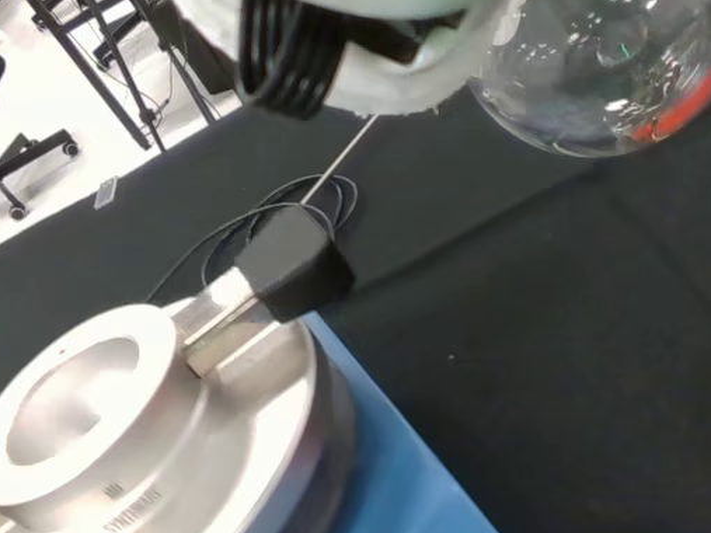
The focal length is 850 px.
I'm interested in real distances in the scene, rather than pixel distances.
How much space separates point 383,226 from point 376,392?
0.672 feet

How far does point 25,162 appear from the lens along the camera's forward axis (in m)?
3.44

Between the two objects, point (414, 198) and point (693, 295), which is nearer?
point (693, 295)

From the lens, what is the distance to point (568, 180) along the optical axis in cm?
44.0

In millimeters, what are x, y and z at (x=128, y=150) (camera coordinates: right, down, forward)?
(-810, -414, 3083)

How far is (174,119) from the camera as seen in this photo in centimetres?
301.2

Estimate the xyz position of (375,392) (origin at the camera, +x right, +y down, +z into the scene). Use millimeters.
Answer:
(7, 44, 301)

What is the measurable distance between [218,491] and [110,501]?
31mm

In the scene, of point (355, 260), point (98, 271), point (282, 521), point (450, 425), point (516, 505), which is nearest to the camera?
point (282, 521)

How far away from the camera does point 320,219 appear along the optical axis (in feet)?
1.75

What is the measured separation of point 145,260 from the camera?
0.61 m

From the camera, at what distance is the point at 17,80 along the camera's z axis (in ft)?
15.02

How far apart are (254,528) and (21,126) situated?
160.96 inches

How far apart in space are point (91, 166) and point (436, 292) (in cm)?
291.9

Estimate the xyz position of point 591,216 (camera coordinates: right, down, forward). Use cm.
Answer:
(11.4, -2.4, 41.1)

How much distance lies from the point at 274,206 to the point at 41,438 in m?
0.31

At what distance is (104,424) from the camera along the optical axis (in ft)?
0.83

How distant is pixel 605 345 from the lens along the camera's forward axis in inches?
13.68

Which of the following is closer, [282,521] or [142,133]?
[282,521]

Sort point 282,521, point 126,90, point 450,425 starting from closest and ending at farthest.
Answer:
1. point 282,521
2. point 450,425
3. point 126,90

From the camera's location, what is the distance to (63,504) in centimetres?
24.8

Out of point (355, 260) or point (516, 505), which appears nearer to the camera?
point (516, 505)

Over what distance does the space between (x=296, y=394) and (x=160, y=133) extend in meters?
2.83
